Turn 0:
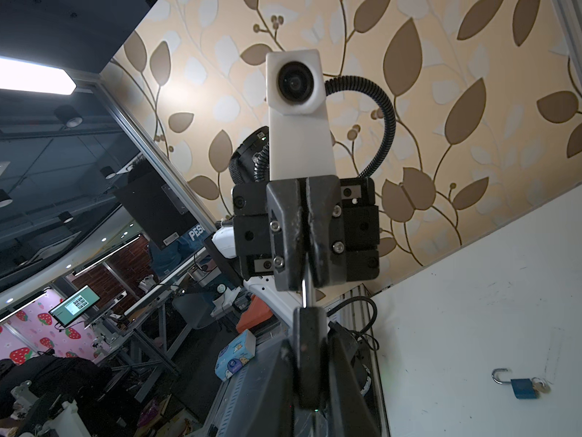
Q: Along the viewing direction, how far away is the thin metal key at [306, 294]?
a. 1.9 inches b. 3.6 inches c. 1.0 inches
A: b. 3.6 inches
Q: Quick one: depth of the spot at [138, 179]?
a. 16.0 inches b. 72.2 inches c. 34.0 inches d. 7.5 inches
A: c. 34.0 inches
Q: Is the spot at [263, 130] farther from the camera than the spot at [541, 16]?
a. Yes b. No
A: b. No
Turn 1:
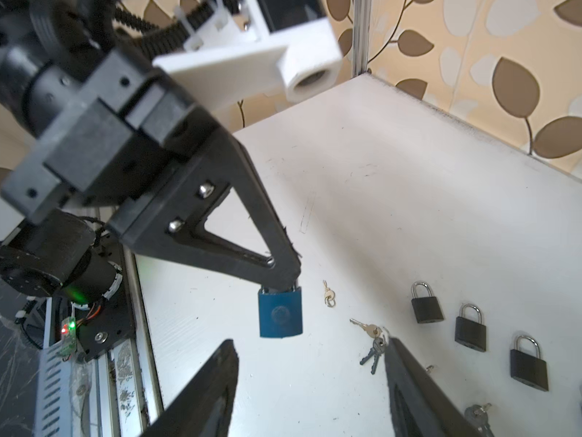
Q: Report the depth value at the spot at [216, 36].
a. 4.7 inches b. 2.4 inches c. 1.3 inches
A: a. 4.7 inches
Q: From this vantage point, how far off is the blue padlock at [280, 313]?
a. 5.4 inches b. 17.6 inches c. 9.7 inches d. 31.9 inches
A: a. 5.4 inches
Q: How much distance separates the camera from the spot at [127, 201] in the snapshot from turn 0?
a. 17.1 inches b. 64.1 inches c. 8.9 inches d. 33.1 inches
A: d. 33.1 inches
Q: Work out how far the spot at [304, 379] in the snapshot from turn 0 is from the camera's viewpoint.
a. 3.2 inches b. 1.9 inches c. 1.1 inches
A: a. 3.2 inches
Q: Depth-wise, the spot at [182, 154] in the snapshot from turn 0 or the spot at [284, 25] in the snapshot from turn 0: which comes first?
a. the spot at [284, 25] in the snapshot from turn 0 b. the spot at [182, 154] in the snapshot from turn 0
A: a. the spot at [284, 25] in the snapshot from turn 0
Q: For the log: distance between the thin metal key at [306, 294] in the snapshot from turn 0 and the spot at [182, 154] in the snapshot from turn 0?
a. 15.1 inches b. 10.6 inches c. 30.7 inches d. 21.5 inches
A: c. 30.7 inches
